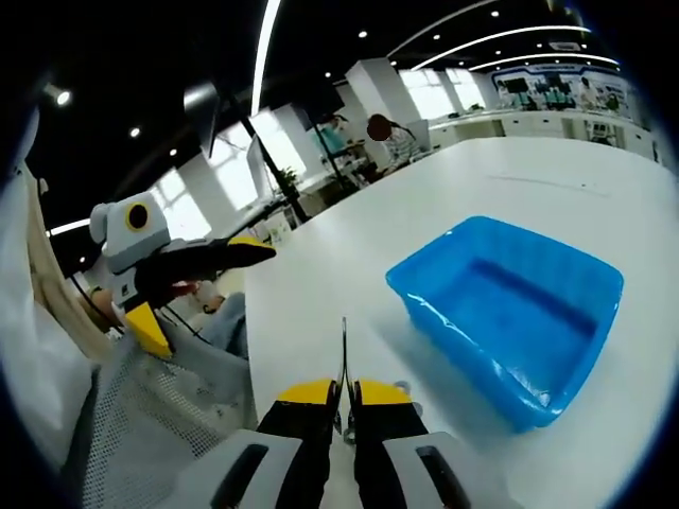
<question>distance camera point <535, 261>
A: 70 mm
B: 138 mm</question>
<answer>B: 138 mm</answer>
<question>Which of the two, point <445, 230> or the blue plastic container at <509, 302>, is further from the camera?
A: point <445, 230>
B: the blue plastic container at <509, 302></question>
<answer>A: point <445, 230></answer>
<question>Point <302, 340> is it farther from camera than point <244, 186>?
A: No
B: Yes</question>
<answer>A: No</answer>
